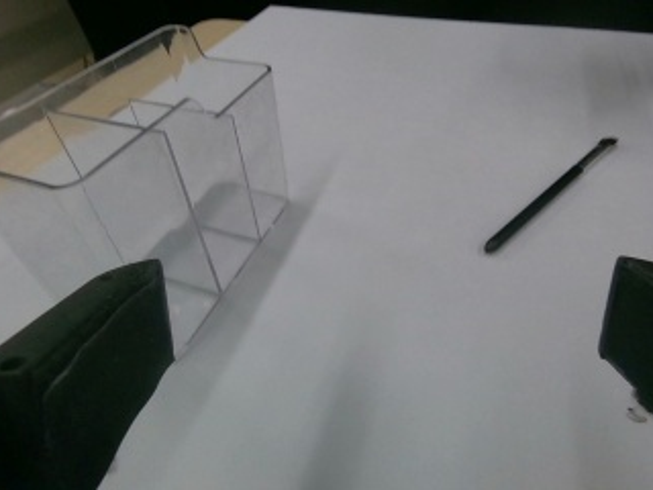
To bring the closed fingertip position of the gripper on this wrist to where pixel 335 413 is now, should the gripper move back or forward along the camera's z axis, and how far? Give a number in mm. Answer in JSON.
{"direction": "forward", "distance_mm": 68}

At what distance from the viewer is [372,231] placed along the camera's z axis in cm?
25.7

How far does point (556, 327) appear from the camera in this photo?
0.670 ft

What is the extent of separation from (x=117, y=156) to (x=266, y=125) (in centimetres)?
9.8

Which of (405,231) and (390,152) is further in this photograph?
(390,152)

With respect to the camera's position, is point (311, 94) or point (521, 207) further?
point (311, 94)

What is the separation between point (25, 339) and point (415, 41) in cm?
46.8

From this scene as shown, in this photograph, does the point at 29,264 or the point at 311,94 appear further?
the point at 311,94

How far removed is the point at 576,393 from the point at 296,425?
0.384ft

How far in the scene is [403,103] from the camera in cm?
36.3

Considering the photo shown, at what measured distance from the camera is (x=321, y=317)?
0.708 feet

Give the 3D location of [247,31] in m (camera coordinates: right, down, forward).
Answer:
(-0.088, -0.240, 0.500)

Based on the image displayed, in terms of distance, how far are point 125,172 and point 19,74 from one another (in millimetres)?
1655

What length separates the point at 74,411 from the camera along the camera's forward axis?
0.203ft

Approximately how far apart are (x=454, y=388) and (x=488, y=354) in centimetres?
2.5

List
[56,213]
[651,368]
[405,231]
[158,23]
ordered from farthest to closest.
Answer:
[158,23] > [405,231] > [56,213] > [651,368]

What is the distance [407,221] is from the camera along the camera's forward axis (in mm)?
262

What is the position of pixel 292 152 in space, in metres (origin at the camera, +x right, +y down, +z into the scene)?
(-0.024, -0.067, 0.319)

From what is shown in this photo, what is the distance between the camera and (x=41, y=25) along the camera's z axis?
1.460m

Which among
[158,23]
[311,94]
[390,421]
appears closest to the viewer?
[390,421]

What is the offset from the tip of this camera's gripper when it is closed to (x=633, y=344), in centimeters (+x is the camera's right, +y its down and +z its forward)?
(3.5, 0.8, -4.6)

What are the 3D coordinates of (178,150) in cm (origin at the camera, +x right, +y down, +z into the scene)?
(-5.5, -3.6, 16.8)

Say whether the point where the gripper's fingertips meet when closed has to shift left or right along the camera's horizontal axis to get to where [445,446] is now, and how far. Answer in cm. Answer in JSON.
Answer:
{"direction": "right", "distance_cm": 3.3}

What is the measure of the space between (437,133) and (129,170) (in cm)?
24.0

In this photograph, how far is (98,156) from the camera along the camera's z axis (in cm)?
18.6

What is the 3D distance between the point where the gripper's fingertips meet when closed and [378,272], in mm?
122

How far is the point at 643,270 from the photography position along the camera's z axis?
68 mm
